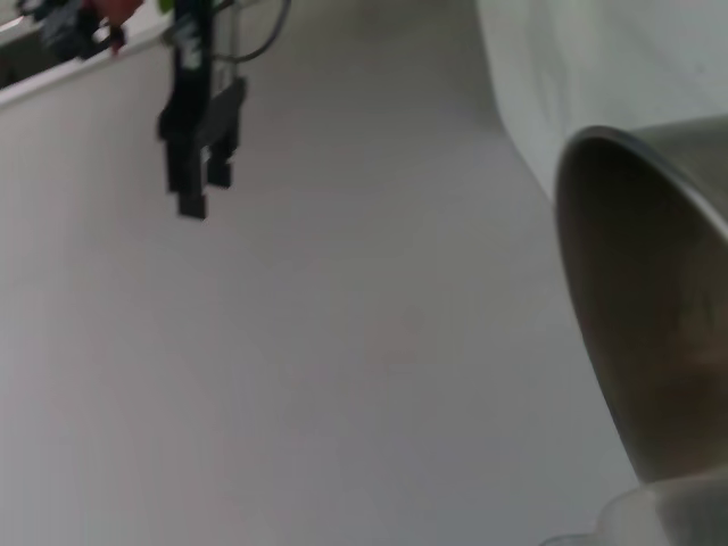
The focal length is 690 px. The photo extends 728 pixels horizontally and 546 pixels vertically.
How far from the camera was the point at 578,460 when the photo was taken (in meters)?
0.530

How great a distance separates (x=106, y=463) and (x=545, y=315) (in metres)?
0.403

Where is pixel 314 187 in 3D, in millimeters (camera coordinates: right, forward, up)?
(-43, 703, 91)

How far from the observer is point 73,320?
696mm

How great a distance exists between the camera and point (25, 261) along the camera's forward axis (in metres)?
0.743

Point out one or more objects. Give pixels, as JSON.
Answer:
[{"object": "cup", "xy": [671, 518]}]

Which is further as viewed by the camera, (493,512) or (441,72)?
(441,72)

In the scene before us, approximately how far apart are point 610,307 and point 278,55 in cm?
60.9

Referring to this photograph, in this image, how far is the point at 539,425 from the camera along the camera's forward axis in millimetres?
547

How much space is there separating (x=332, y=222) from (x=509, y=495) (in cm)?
30.0

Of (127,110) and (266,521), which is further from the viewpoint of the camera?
(127,110)

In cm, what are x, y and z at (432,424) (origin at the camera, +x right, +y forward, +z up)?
(6.2, 56.7, -12.2)

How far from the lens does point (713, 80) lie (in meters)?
0.298

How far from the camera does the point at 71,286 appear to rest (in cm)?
71.4

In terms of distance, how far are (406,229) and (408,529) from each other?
0.269 meters

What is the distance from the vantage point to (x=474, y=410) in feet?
1.852

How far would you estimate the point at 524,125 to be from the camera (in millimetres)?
605
